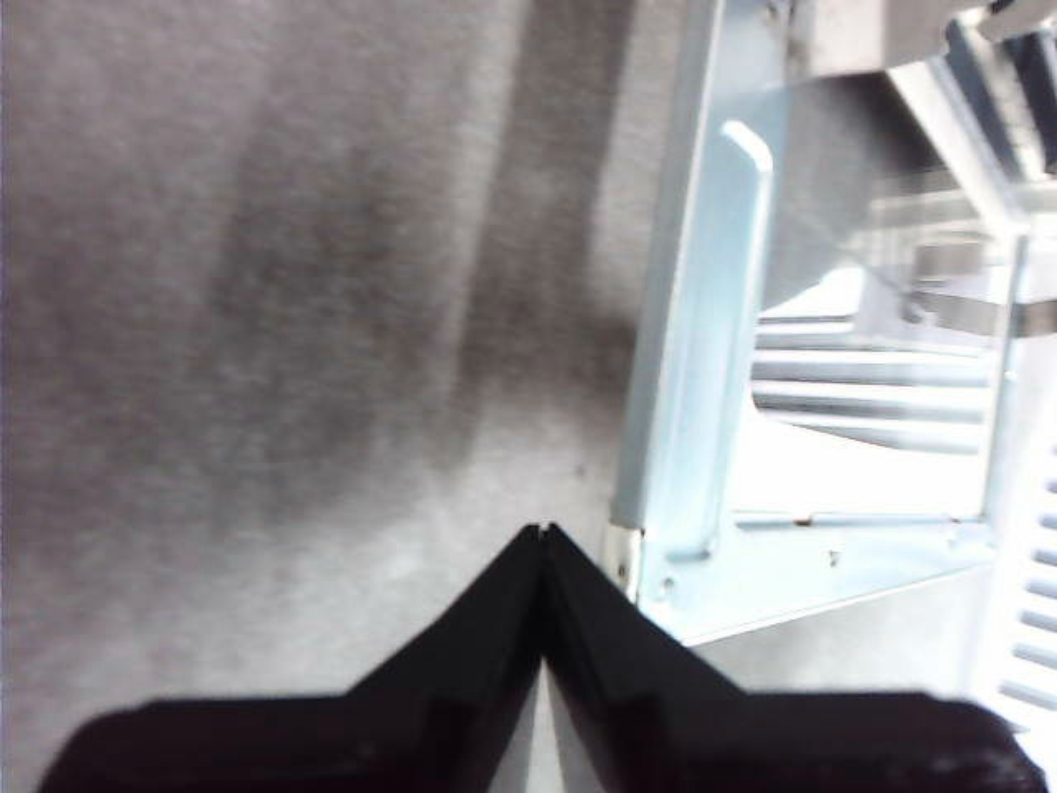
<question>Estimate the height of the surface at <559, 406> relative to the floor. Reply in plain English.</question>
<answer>It's 0 millimeters up.</answer>
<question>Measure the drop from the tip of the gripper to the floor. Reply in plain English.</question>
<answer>The tips are 36 millimeters up.</answer>
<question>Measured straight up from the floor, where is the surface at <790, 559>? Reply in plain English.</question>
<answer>It's 49 millimeters up.</answer>
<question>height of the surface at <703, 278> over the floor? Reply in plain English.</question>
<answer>It's 44 millimeters up.</answer>
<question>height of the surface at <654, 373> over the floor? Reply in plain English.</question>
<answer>Its height is 43 millimeters.</answer>
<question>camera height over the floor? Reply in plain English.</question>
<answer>The camera is at 111 millimeters.</answer>
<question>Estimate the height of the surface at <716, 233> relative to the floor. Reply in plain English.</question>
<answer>Its height is 42 millimeters.</answer>
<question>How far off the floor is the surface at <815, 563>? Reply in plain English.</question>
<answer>It's 49 millimeters up.</answer>
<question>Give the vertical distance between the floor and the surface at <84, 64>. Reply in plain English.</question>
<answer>Its height is 0 millimeters.</answer>
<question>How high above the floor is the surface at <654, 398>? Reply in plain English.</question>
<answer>Its height is 45 millimeters.</answer>
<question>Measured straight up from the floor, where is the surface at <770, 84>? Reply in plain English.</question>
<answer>It's 36 millimeters up.</answer>
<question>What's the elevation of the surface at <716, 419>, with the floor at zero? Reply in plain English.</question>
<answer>Its height is 48 millimeters.</answer>
